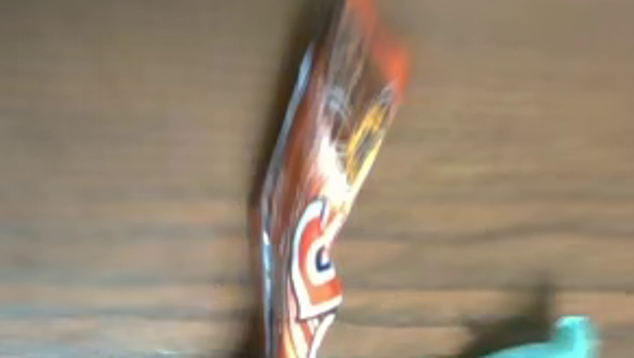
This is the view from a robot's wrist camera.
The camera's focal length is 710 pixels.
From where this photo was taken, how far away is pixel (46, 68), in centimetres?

Around 22.2 centimetres.

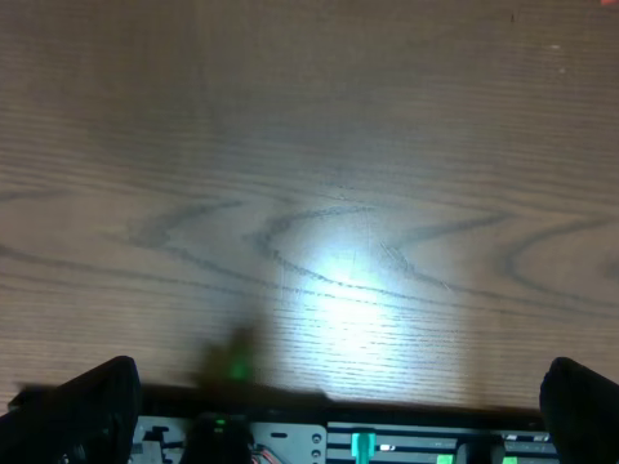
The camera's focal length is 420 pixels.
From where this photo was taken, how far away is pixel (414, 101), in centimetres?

Around 31.0 centimetres.

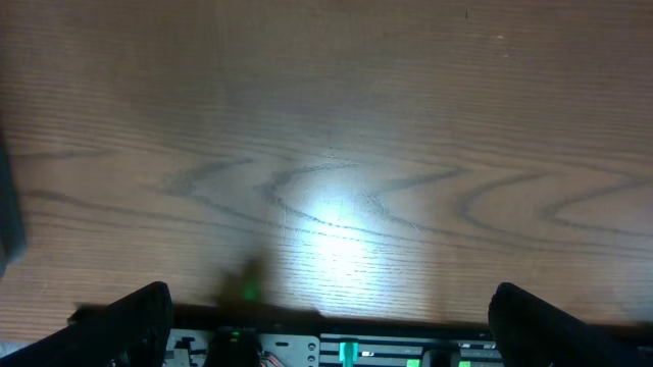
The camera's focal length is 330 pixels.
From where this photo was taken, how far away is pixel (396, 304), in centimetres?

Around 40.3 centimetres.

